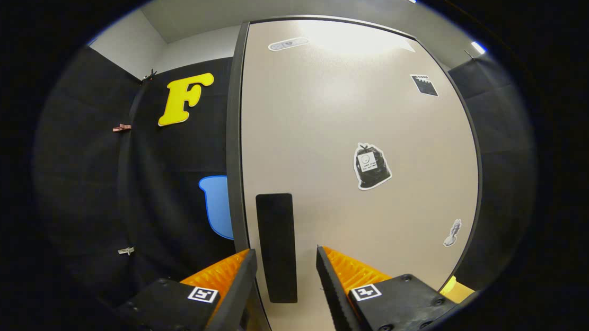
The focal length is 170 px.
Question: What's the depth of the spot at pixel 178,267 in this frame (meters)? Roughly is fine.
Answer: 0.53 meters.

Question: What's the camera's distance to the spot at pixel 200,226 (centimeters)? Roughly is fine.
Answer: 60 centimeters.

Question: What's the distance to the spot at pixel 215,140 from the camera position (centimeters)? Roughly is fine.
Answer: 54 centimeters.

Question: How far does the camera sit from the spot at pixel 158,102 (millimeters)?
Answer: 576 millimeters.

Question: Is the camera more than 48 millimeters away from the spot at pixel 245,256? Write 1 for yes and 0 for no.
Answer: 1

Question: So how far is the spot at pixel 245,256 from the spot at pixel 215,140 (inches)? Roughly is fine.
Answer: 20 inches.

